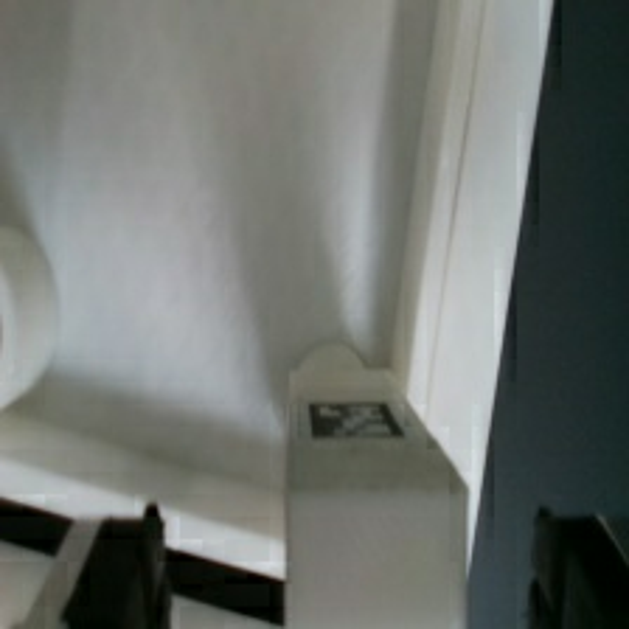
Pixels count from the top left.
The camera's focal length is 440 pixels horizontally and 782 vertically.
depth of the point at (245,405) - 0.16 meters.
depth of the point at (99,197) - 0.15 meters.
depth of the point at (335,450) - 0.09 meters.
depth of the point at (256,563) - 0.16 meters.
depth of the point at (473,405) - 0.14 meters.
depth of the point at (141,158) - 0.15 meters.
